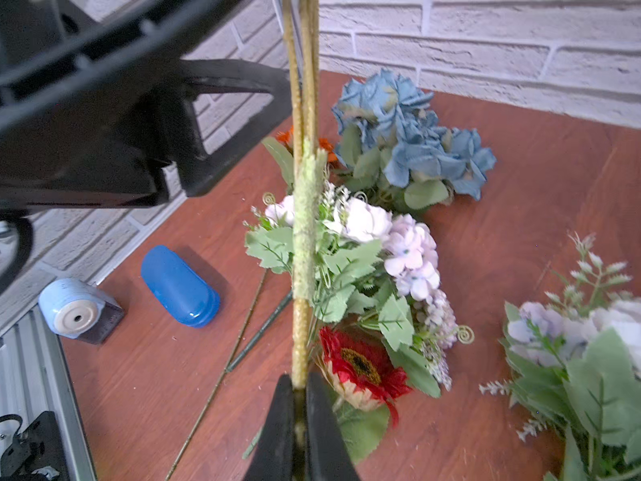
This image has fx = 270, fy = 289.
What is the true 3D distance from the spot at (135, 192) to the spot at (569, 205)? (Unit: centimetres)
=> approx. 42.3 centimetres
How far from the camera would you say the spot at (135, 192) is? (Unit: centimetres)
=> approx. 10.3 centimetres
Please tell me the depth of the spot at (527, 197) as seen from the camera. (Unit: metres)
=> approx. 0.347 metres
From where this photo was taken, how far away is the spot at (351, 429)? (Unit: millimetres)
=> approx. 248 millimetres
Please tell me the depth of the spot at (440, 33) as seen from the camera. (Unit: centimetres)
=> approx. 44.1 centimetres
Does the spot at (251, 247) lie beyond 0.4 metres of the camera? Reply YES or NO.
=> NO
